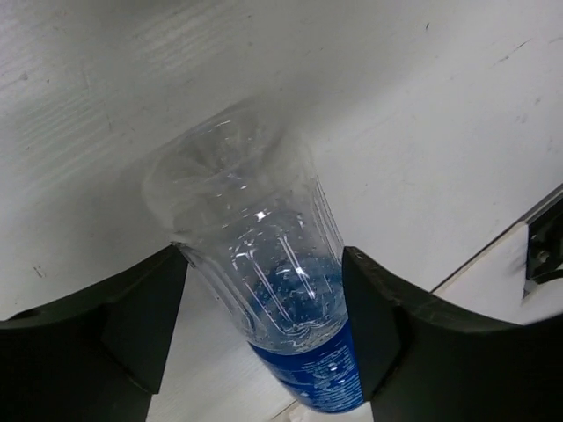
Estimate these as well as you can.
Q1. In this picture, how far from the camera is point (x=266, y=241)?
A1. about 17.5 cm

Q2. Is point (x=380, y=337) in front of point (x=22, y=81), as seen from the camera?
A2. yep

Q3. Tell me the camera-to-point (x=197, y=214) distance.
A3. about 16.2 cm

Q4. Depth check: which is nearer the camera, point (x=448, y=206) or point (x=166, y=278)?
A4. point (x=166, y=278)

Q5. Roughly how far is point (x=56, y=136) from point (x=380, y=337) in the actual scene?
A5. about 13.1 cm

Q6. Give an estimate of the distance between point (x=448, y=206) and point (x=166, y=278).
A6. about 21.3 cm

